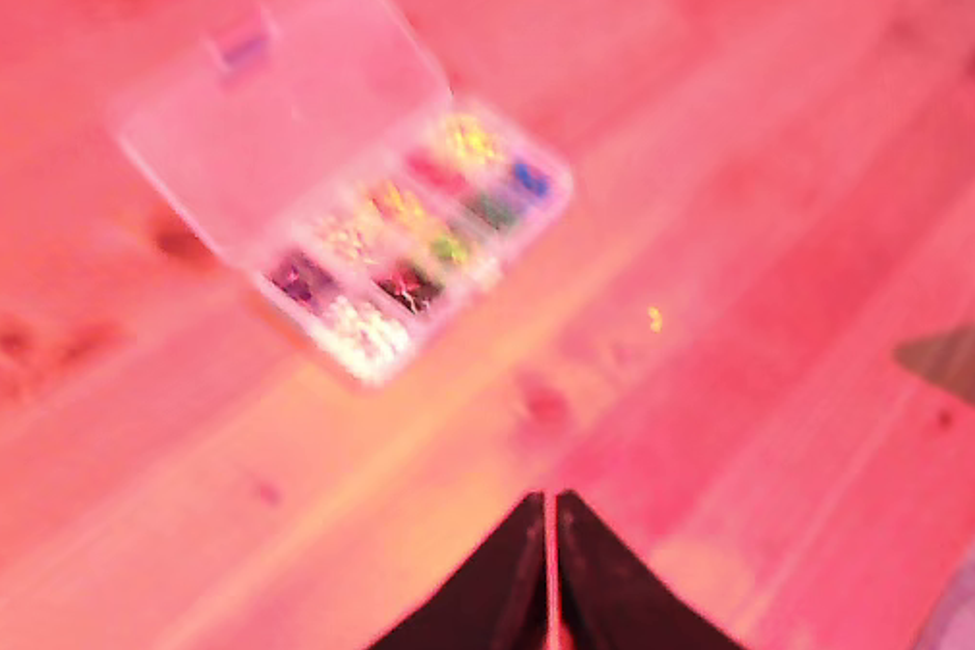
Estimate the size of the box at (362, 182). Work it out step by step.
Actual size ≈ 13.9 cm
Edges: (215, 41), (480, 295)
Apparent size = √((480 - 215)² + (295 - 41)²) = 367 px
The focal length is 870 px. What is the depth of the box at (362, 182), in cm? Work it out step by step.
Distance = focal length × actual size / apparent size = 870 × 13.9 / 367 = 33.0 cm
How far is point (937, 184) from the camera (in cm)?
42.9
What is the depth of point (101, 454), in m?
0.289
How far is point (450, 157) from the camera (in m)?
0.366
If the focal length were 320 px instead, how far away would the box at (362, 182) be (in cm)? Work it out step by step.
Distance = focal length × actual size / apparent size = 320 × 13.9 / 367 = 12.1 cm
